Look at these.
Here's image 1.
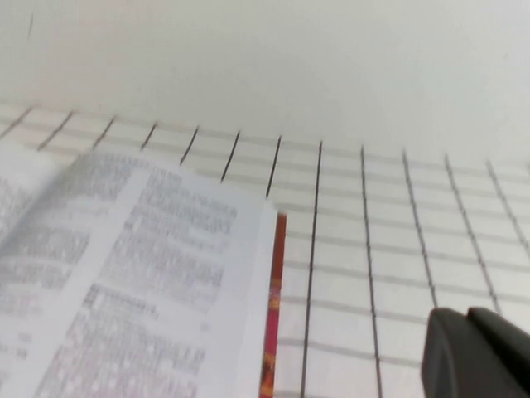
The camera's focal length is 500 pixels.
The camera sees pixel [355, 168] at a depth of 571 millimeters.
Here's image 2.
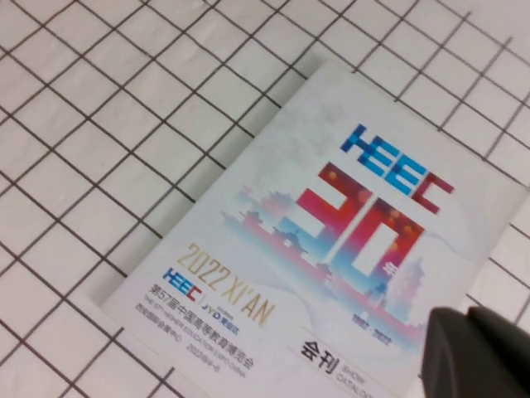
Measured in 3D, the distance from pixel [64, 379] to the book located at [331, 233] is 232 millimeters.
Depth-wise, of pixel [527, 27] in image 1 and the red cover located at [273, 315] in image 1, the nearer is the red cover located at [273, 315] in image 1.
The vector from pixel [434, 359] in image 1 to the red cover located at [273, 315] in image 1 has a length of 256 millimeters.
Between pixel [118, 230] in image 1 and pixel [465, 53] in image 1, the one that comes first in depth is pixel [118, 230] in image 1.
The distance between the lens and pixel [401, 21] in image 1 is 525 millimeters.
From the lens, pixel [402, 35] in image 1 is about 534 millimeters away.
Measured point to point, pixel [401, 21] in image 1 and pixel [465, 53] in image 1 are 79 millimeters apart.
